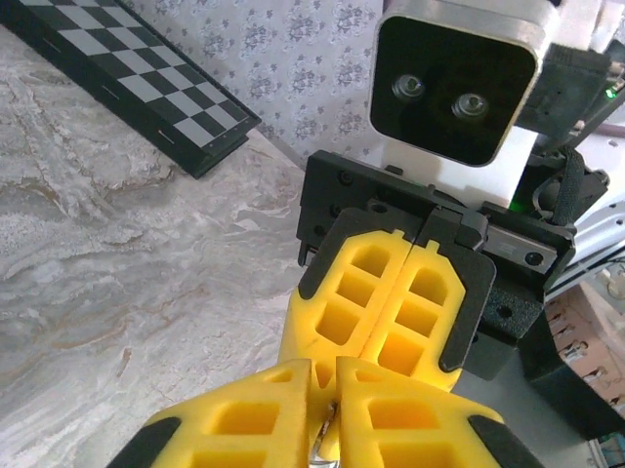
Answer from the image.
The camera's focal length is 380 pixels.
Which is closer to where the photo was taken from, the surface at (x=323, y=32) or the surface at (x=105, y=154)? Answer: surface at (x=105, y=154)
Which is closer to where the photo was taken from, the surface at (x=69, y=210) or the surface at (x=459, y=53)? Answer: surface at (x=459, y=53)
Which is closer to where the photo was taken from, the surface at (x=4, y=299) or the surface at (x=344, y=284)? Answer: surface at (x=344, y=284)
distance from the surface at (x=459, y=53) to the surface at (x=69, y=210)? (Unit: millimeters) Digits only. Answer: 356
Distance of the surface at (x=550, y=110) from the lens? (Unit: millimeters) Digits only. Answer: 104
